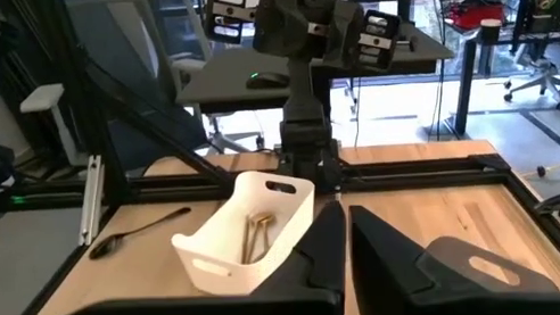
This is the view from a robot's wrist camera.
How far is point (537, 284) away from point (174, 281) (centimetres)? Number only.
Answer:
45.8
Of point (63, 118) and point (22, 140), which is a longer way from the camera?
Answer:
point (22, 140)
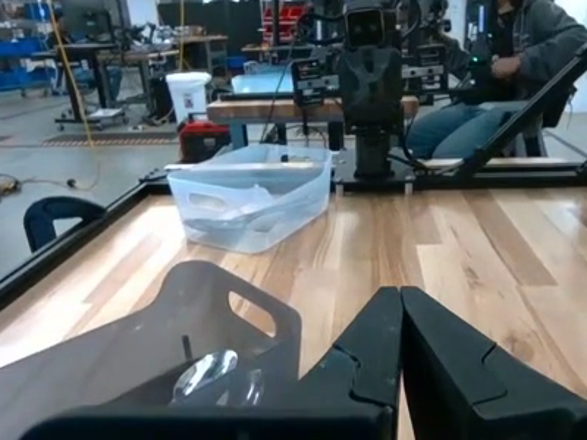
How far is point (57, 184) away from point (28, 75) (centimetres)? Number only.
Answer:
243.2
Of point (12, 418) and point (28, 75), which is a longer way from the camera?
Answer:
point (28, 75)
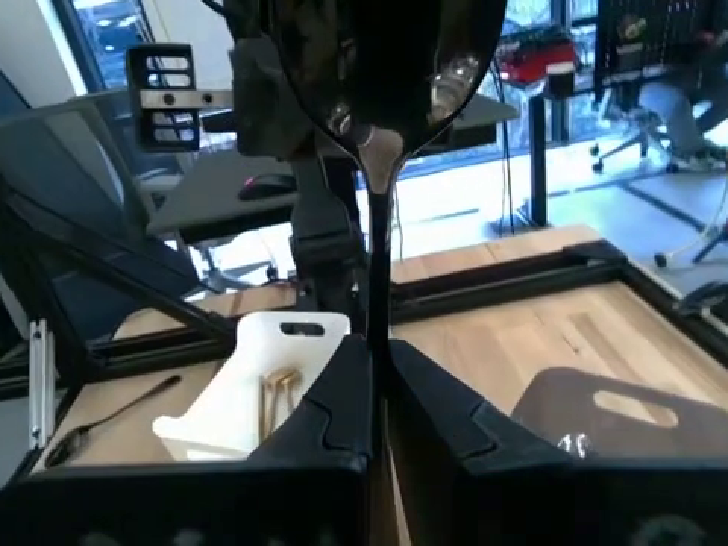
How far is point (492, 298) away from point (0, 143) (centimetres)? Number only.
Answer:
174.1
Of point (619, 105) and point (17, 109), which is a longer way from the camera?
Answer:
point (619, 105)
